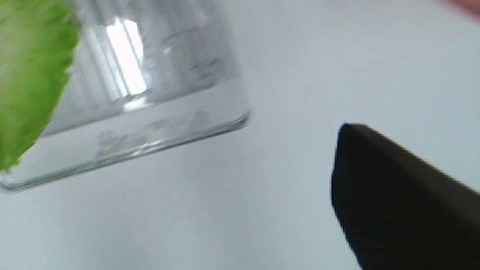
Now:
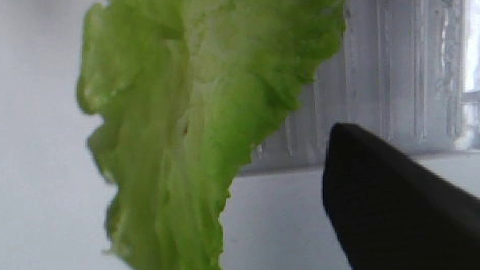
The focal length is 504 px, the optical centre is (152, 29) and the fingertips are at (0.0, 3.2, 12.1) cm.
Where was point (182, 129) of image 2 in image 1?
out of view
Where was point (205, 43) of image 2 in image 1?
out of view
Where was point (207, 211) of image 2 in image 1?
out of view
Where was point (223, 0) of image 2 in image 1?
out of view
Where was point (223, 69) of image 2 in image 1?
[9, 60]
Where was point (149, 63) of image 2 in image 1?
out of view
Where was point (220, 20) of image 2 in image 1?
out of view
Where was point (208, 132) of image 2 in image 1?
[0, 96]
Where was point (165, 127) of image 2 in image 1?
out of view
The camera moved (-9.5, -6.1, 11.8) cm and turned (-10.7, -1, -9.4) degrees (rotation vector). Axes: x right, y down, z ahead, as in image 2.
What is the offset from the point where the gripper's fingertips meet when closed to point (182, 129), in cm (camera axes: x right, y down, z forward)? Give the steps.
Match in image 1: out of view, so can't triangulate
Depth by eye: about 13.0 cm
Right of the camera = (x - centre x) * depth / focal length = (182 - 152) * 13.0 / 504 = 0.8 cm
Down from the camera = (y - centre y) * depth / focal length = (129 - 29) * 13.0 / 504 = 2.6 cm
From the fingertips = (right, down, depth) - fingertips = (0.8, 2.6, 13.0) - (0.0, 3.2, 12.1) = (0.8, -0.6, 0.9) cm
Between the fingers? maybe
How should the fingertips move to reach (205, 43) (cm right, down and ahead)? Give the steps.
Match in image 1: out of view, so can't triangulate
Depth by eye: about 14.6 cm
Right of the camera = (x - centre x) * depth / focal length = (205 - 152) * 14.6 / 504 = 1.5 cm
Down from the camera = (y - centre y) * depth / focal length = (43 - 29) * 14.6 / 504 = 0.4 cm
From the fingertips = (right, down, depth) - fingertips = (1.5, 0.4, 14.6) - (0.0, 3.2, 12.1) = (1.5, -2.8, 2.5) cm
Between the fingers? no
